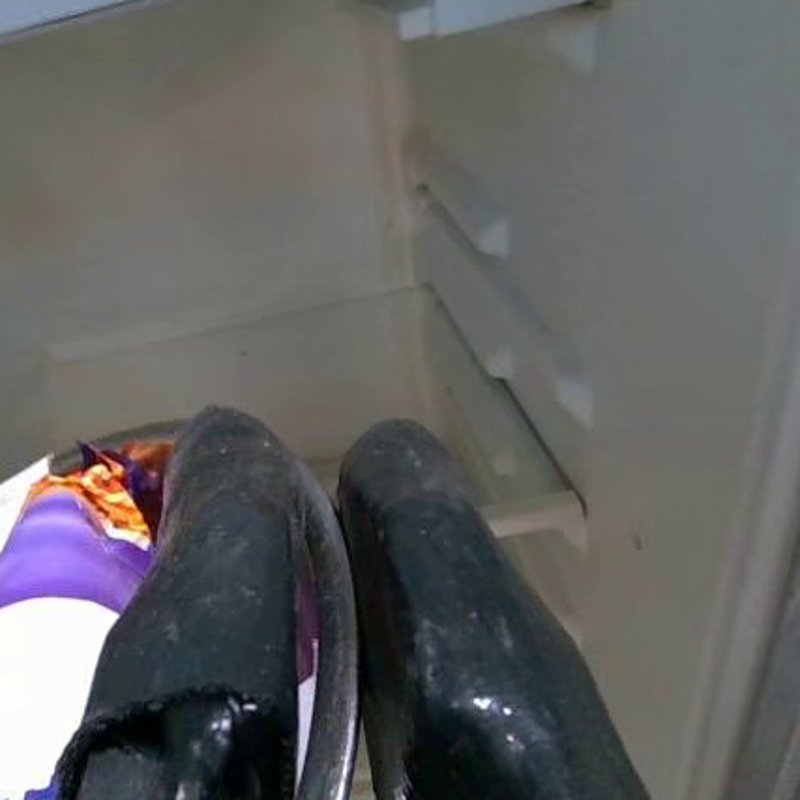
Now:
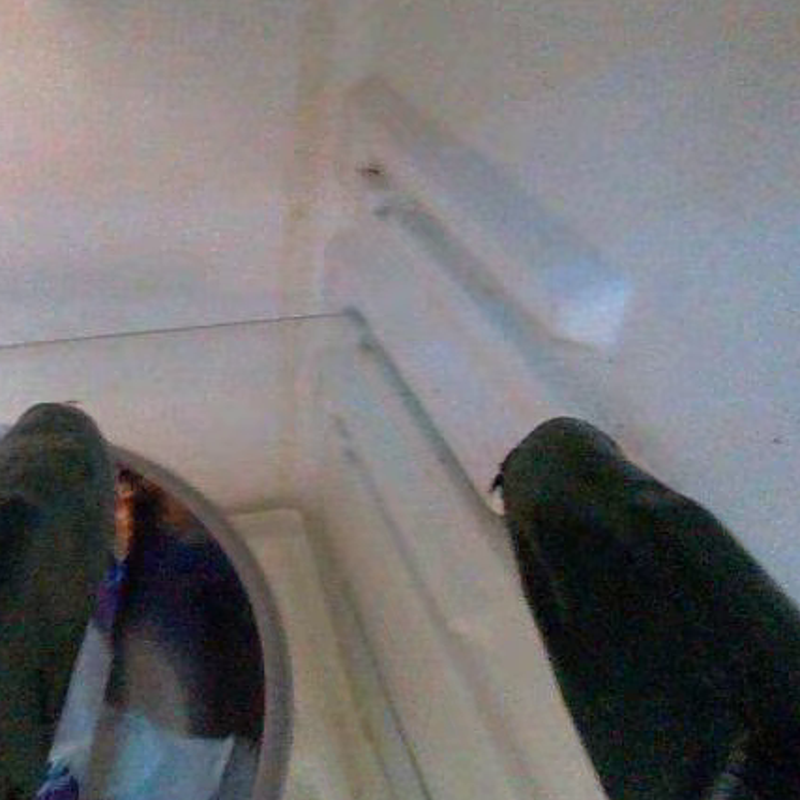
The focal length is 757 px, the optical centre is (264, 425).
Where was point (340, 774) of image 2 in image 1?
hidden
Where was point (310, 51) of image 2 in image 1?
[375, 120]
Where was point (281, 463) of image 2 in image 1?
[417, 401]
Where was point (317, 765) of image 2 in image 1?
hidden
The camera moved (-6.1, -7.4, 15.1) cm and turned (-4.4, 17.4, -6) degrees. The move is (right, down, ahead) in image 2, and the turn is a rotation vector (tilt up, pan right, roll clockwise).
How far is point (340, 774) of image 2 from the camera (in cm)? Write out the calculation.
Match in image 1: hidden, so can't triangulate
Depth ≈ 32.6 cm
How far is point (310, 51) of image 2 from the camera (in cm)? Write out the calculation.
Match in image 1: (375, 120)
Lens distortion: small
Without the rotation = (375, 120) rotated by (4.4, -17.4, 6) degrees = (179, 53)
Disparity in x = 179 - 310 = -131 px
Pixels from centre = 179 - 264 = -85 px
Depth = (focal length · move right - pixels from centre · move ahead) / disparity = (757 · (-6.1) - (-85) · 15.1) / (-131) = (-4617.7 - (-1283.5)) / (-131) = -3334.2 / (-131) = 25.5 cm
